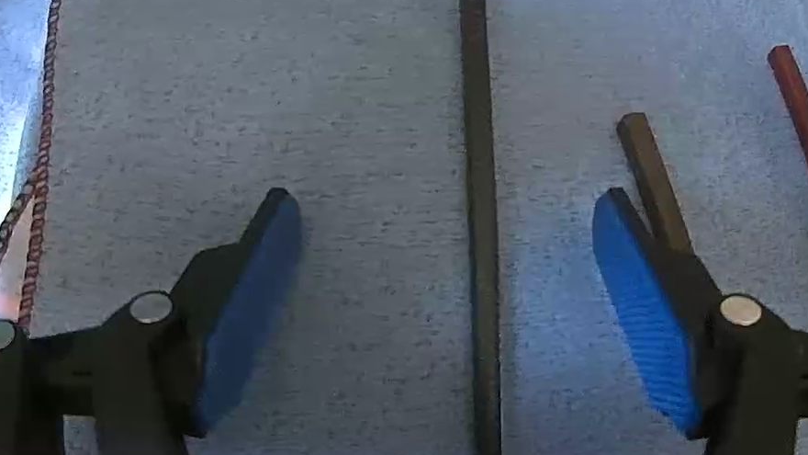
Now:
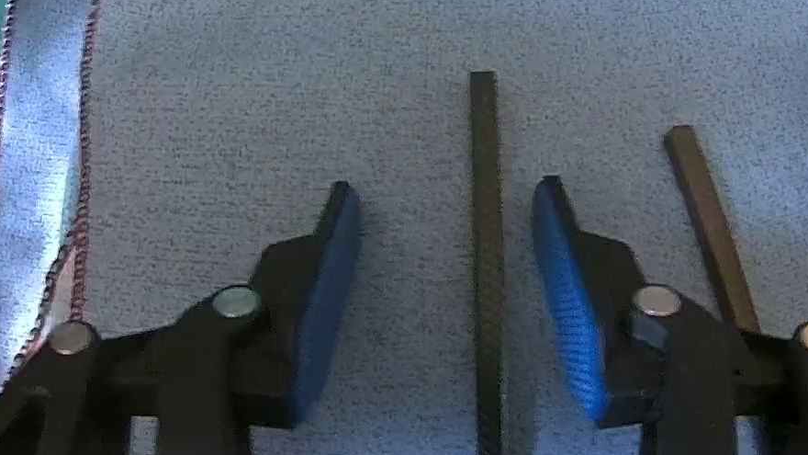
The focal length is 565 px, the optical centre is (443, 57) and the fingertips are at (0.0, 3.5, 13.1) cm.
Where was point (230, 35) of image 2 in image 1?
out of view
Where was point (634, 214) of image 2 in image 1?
[588, 191]
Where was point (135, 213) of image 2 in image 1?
[96, 164]
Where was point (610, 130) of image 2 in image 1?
[566, 113]
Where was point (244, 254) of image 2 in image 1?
[209, 212]
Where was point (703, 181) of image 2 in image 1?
[656, 166]
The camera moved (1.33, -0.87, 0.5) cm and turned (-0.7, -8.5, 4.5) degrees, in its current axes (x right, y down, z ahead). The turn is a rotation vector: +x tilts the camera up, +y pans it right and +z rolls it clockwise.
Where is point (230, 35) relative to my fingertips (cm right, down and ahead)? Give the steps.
Match in image 1: out of view, so can't triangulate
Depth ≈ 15.1 cm
Right of the camera ≈ -6.0 cm
Down from the camera ≈ -0.6 cm
From the fingertips = (right, down, depth) − fingertips = (-6.0, -0.6, 15.1) − (0.0, 3.5, 13.1) = (-6.0, -4.1, 2.0) cm
Between the fingers? no
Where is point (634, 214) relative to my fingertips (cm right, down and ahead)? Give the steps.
Match in image 1: (588, 191)
Lens distortion: too large to triangulate
Depth ≈ 12.4 cm
Right of the camera ≈ 4.5 cm
Down from the camera ≈ 3.7 cm
From the fingertips = (right, down, depth) − fingertips = (4.5, 3.7, 12.4) − (0.0, 3.5, 13.1) = (4.5, 0.2, -0.7) cm
Between the fingers? maybe
